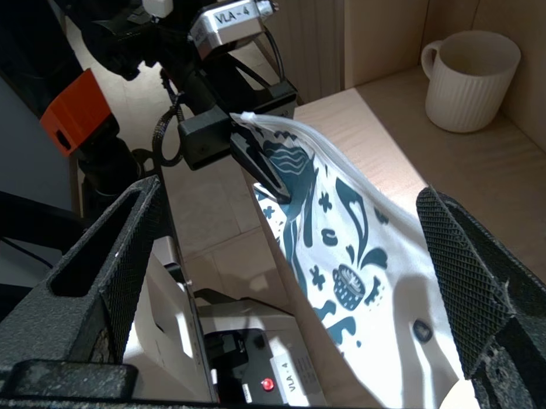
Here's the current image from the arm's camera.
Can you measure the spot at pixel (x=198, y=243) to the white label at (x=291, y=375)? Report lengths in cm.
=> 57.8cm
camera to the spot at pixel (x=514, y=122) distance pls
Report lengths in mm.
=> 511mm
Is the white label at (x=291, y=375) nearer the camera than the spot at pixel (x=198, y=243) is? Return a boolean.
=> True
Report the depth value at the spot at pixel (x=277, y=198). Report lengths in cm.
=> 30.5cm
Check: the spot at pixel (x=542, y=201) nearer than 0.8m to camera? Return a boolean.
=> True
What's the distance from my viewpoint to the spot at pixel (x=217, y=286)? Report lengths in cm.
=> 117.0cm
